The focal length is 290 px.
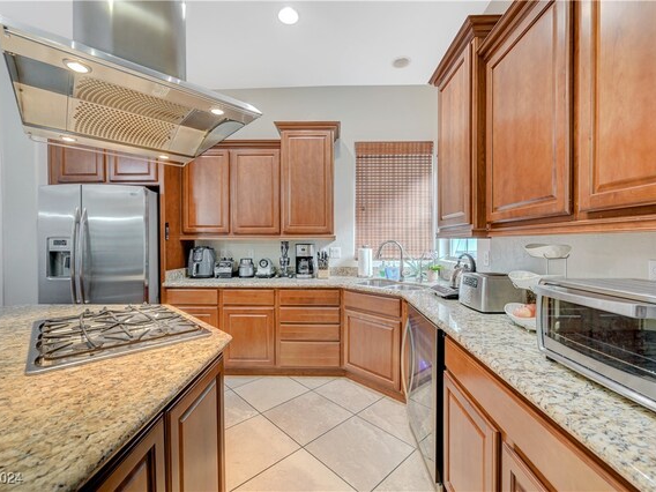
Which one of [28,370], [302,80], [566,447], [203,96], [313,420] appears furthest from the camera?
[302,80]

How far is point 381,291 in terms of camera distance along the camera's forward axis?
2291mm

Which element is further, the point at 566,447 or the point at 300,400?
the point at 300,400

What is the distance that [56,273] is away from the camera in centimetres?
250

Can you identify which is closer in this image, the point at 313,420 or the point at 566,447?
the point at 566,447

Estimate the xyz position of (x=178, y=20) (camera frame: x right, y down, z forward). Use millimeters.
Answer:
(-682, -1028, 1316)

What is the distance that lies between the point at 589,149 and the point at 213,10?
8.21 feet

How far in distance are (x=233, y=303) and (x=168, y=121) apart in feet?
5.60

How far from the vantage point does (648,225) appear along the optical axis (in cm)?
77

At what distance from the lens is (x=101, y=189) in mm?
2452

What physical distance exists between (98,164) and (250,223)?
1461 millimetres

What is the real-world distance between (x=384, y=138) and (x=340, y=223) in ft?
3.40

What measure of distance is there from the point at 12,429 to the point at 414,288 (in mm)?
2355

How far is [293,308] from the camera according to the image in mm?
2629

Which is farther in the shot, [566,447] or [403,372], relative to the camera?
[403,372]

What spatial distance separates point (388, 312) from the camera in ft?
7.38

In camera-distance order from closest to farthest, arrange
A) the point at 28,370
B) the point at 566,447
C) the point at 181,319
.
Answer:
the point at 566,447 < the point at 28,370 < the point at 181,319

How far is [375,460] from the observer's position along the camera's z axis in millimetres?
1657

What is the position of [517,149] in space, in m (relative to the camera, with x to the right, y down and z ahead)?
(0.85, -0.43, 1.30)

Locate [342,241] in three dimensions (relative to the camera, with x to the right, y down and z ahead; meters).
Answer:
(0.16, -0.04, 3.18)

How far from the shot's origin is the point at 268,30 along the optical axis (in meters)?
2.33

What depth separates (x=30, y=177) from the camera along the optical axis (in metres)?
2.81

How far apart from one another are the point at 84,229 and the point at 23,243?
1015 millimetres
